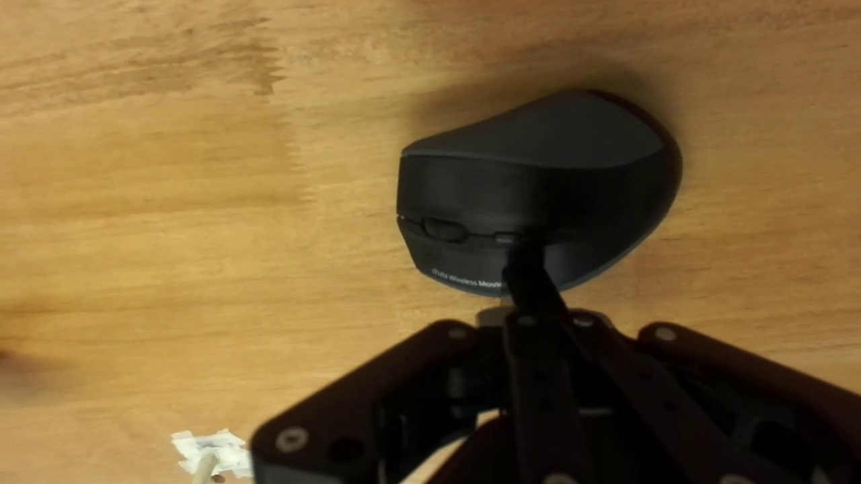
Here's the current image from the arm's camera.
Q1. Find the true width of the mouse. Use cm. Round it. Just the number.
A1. 6

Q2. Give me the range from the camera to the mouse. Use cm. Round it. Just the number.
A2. 16

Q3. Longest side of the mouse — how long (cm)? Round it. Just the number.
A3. 10

